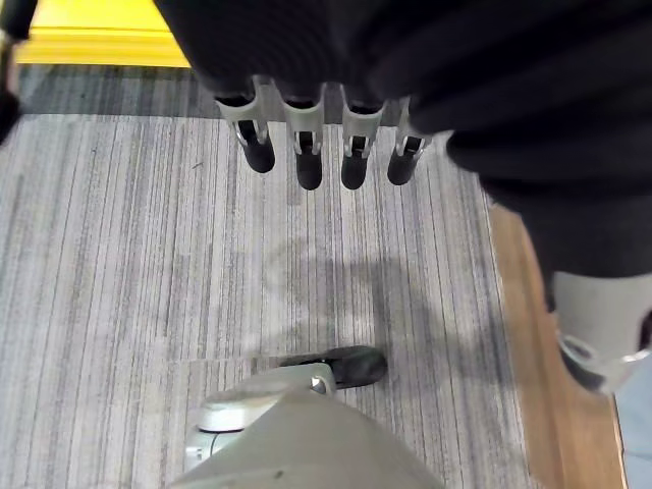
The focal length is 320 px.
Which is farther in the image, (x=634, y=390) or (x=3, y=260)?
(x=3, y=260)

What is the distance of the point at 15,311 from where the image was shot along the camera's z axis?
21.89 inches

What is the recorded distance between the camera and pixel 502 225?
63.6cm

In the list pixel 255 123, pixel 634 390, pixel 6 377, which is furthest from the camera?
pixel 6 377

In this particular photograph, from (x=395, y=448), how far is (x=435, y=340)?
1.500ft

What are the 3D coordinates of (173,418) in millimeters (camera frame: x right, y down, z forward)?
(-264, 255, 526)

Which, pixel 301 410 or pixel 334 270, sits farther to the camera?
pixel 334 270

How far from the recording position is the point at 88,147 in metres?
0.639

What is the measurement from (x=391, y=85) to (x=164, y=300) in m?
0.610

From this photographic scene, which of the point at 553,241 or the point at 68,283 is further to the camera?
the point at 68,283

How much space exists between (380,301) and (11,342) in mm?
646

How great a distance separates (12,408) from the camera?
0.514 m

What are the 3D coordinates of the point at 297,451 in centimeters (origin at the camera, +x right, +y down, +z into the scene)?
(-1.5, 7.9, 13.4)

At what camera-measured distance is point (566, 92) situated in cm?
4.8

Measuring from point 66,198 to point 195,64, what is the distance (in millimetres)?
722

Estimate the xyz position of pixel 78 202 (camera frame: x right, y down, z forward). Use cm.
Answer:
(-49.0, -11.8, 61.3)

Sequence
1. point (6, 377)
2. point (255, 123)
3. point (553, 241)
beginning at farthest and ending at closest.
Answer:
point (6, 377)
point (255, 123)
point (553, 241)

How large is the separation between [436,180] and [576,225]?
0.638 m

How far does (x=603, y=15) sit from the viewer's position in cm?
4.1

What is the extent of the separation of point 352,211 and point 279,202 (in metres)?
0.148

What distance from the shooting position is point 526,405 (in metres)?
0.594

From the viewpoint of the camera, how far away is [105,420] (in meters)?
0.519

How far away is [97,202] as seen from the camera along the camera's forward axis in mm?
615
